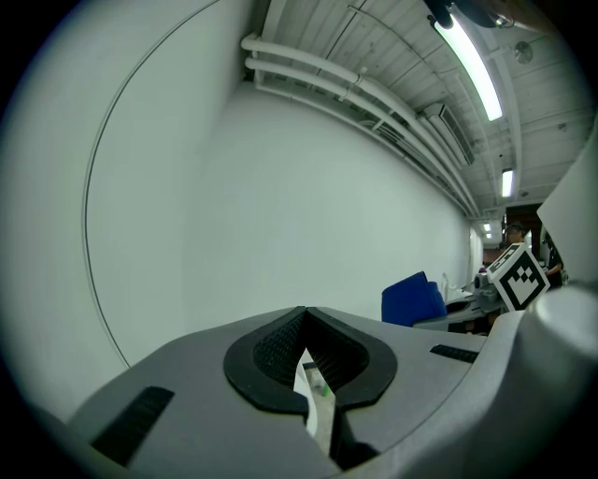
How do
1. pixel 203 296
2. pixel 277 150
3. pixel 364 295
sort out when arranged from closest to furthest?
1. pixel 203 296
2. pixel 277 150
3. pixel 364 295

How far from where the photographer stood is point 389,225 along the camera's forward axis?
1.43m

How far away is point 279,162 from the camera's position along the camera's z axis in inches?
41.28

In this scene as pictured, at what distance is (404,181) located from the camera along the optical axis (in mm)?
1576

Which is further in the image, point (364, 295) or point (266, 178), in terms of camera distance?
point (364, 295)

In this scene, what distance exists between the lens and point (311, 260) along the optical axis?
1115 millimetres

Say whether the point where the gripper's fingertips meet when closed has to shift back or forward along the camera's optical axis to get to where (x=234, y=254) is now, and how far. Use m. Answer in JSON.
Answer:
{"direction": "forward", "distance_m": 0.816}

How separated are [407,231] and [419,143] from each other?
1.15 meters

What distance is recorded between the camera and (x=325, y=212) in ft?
3.83

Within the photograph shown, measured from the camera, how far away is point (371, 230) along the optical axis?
133.3 centimetres

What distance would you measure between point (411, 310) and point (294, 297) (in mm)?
983

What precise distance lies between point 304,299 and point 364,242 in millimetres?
778

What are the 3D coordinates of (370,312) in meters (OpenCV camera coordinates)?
(0.735, 0.799, 1.317)

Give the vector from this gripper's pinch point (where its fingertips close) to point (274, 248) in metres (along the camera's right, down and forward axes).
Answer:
(-0.210, 0.021, 0.912)

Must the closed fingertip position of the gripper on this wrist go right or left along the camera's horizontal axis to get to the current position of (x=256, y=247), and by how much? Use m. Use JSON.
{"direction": "left", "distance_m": 0.332}

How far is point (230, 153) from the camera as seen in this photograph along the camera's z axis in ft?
3.02

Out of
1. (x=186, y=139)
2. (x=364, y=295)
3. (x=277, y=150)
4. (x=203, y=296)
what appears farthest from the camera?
(x=364, y=295)

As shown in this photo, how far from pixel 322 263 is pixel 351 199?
656 mm

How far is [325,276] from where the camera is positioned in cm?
115.4

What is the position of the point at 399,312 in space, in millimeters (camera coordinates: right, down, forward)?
(150, 114, 175)

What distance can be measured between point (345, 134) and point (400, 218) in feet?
3.82

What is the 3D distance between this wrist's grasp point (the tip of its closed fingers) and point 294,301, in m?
1.05

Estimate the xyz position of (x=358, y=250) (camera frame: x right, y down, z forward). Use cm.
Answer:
(53.4, 11.3, 127.2)

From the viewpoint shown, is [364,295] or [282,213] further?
[364,295]

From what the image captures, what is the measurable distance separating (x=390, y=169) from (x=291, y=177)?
1307mm

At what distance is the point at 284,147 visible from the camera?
1063 millimetres

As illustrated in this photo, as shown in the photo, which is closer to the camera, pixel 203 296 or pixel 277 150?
pixel 203 296
